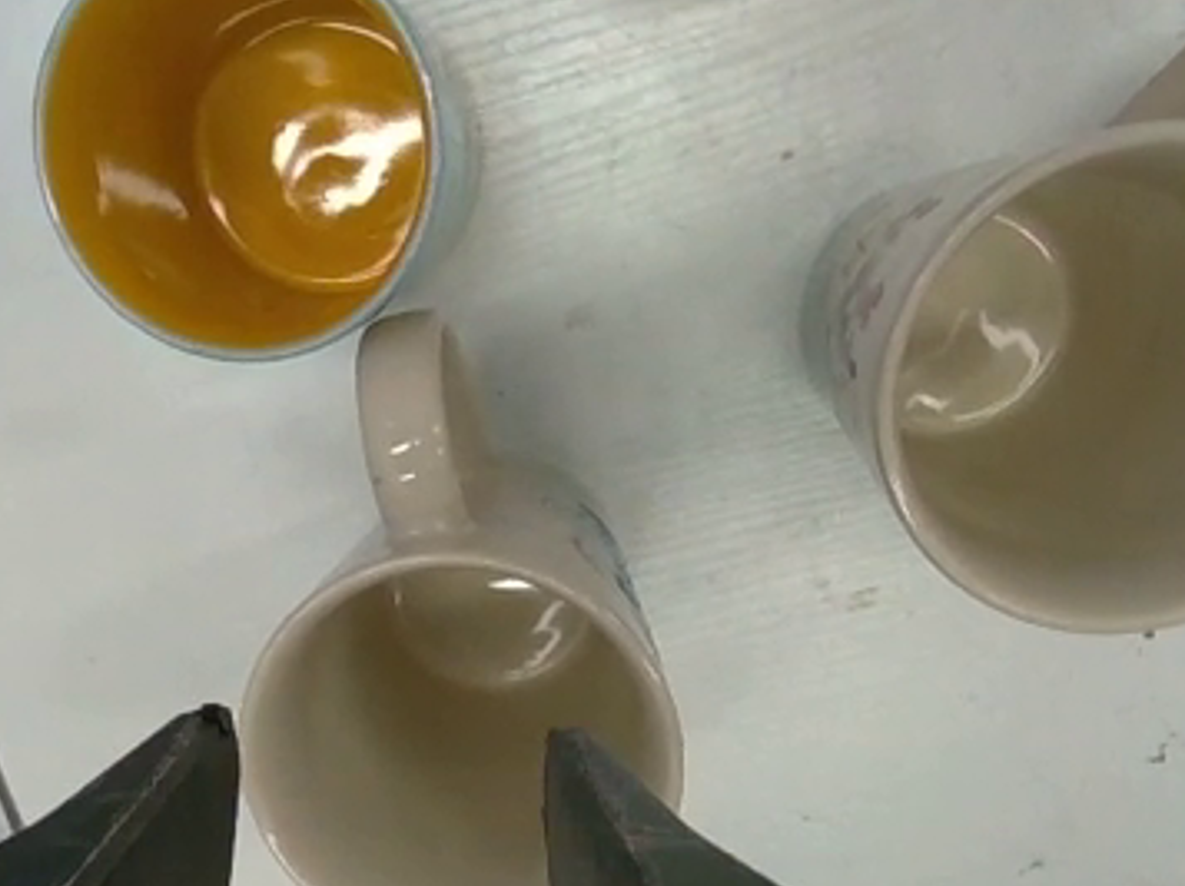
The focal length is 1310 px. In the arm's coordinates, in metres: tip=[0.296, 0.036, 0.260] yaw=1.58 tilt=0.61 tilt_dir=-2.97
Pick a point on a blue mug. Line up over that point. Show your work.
Blue mug: at (250, 131)
Going straight down, the gripper lands at: (479, 507)
Gap right in the picture ≈ -0.074 m
Gap up in the picture ≈ 0.082 m
Picture right, in the arm's axes = (cos(yaw), sin(yaw)) = (cos(1.58), sin(1.58)) = (-0.009, 1.000)
Picture up, in the arm's axes = (-sin(yaw), cos(yaw)) = (-1.000, -0.009)
Move = gap right × picture right + gap up × picture up = -0.074 × (-0.009, 1.000) + 0.082 × (-1.000, -0.009) = (-0.081, -0.075) m
Target = tip + move = (0.296, 0.036) + (-0.081, -0.075) = (0.215, -0.039) m
Length of the move = √((-0.081)² + (-0.075)²) = 0.110 m
Lined up before the move (within 0.02 m)? 0.110 ≥ 0.02, so no
